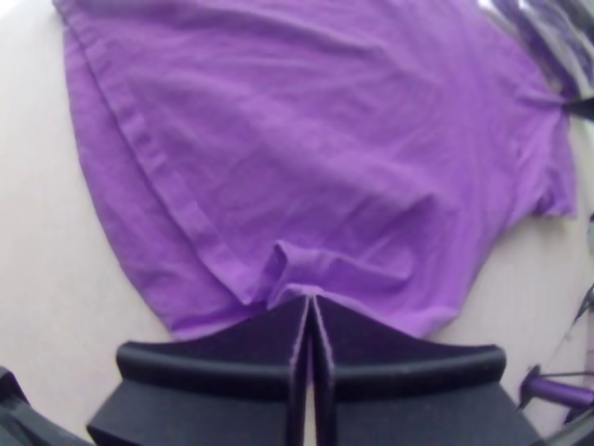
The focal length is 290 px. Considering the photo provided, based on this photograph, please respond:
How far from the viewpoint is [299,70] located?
0.640 feet

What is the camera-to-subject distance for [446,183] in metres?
0.213

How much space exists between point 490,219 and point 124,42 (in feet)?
1.161

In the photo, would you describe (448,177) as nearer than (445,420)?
No

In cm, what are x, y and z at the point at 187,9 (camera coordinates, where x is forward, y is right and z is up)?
(17.6, -9.3, 17.8)

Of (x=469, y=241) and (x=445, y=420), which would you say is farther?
(x=469, y=241)

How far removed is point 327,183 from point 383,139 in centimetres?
6.2

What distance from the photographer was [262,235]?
172 millimetres

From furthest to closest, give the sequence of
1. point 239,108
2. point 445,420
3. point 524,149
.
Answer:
1. point 524,149
2. point 239,108
3. point 445,420

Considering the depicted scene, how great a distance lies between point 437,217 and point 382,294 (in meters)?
0.074

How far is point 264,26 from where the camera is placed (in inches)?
7.51

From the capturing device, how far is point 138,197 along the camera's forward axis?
0.520 feet

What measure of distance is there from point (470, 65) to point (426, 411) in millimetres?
367

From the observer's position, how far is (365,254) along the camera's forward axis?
185mm

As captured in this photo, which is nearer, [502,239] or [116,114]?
[116,114]

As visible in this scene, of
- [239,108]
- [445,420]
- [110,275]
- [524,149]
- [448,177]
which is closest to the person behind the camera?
[445,420]

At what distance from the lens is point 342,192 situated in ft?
0.616

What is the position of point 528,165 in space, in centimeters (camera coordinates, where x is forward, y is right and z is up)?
(26.0, 28.4, 7.3)

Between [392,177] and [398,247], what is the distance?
51 mm

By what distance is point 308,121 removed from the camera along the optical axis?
0.624ft

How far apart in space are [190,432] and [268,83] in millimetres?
203

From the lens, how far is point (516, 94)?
0.284 meters

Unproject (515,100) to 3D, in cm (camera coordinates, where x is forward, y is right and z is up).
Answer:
(27.8, 29.6, 17.1)
